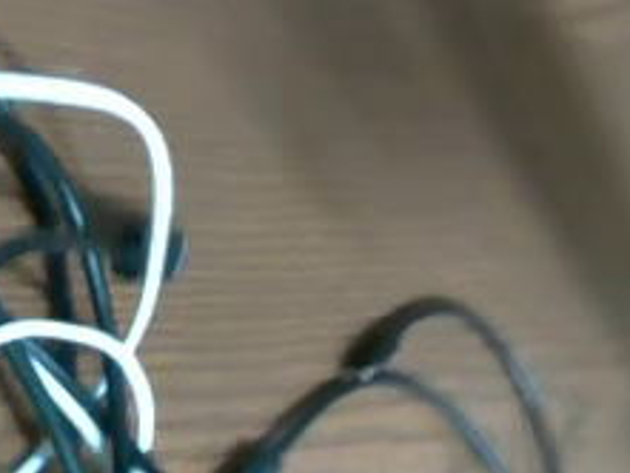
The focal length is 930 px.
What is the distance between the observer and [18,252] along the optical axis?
21.4cm

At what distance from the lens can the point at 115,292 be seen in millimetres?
246

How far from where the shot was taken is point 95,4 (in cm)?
25.6

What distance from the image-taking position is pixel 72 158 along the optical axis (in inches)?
9.49

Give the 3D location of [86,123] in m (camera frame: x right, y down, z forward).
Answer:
(-0.062, -0.031, 0.247)

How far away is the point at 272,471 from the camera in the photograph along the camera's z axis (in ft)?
0.905

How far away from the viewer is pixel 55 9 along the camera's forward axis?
0.803 feet

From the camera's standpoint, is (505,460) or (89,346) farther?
(505,460)

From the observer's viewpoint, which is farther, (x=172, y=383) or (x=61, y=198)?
(x=172, y=383)

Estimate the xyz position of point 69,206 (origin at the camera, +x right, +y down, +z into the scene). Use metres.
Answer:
(-0.062, -0.008, 0.229)

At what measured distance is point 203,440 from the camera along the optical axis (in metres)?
0.262

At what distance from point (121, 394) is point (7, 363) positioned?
29mm

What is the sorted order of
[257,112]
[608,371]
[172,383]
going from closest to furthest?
[172,383], [257,112], [608,371]

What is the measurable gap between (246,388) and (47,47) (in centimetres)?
11.6

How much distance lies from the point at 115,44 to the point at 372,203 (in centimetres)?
12.1

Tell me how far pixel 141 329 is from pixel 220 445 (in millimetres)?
46

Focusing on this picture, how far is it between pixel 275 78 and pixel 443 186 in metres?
0.099

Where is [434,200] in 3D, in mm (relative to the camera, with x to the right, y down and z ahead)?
(43, -13, 377)

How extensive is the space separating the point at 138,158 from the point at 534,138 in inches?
9.41

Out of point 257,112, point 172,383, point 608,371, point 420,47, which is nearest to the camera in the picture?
point 172,383

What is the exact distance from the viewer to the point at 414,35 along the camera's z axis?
38.5cm

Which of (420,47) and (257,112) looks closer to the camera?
(257,112)

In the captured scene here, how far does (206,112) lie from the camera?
28.5 centimetres
